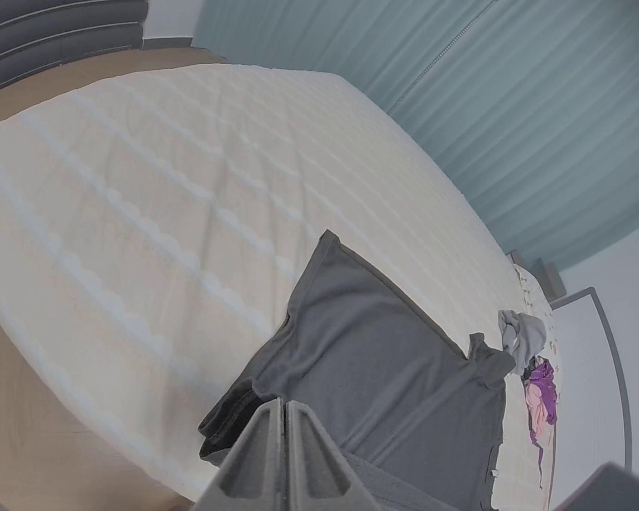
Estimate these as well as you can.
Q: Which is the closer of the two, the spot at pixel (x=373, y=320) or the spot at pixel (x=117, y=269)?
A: The spot at pixel (x=117, y=269)
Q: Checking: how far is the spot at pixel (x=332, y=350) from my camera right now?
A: 245 mm
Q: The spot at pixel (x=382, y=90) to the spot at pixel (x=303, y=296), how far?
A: 1550 mm
